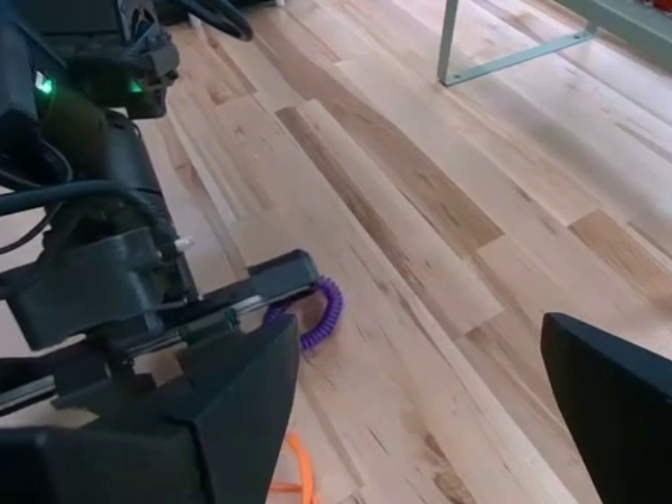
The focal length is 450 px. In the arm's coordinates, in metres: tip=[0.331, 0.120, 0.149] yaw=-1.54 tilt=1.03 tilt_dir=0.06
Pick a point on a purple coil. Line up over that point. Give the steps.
Purple coil: pixel (322, 311)
Spot straight below the gripper: (421, 476)
Error right in the image ≈ -0.061 m
Error up in the image ≈ 0.099 m
Image right, in the arm's axes = (cos(yaw), sin(yaw)) = (cos(-1.54), sin(-1.54)) = (0.031, -1.000)
Image up, in the arm's axes = (-sin(yaw), cos(yaw)) = (1.000, 0.031)
Move = error right × image right + error up × image up = -0.061 × (0.031, -1.000) + 0.099 × (1.000, 0.031) = (0.097, 0.064) m
New position = tip + move = (0.331, 0.120) + (0.097, 0.064) = (0.428, 0.184) m
Length of the move = √(0.097² + 0.064²) = 0.116 m
Already lined up (within 0.02 m)? 0.116 ≥ 0.02, so no
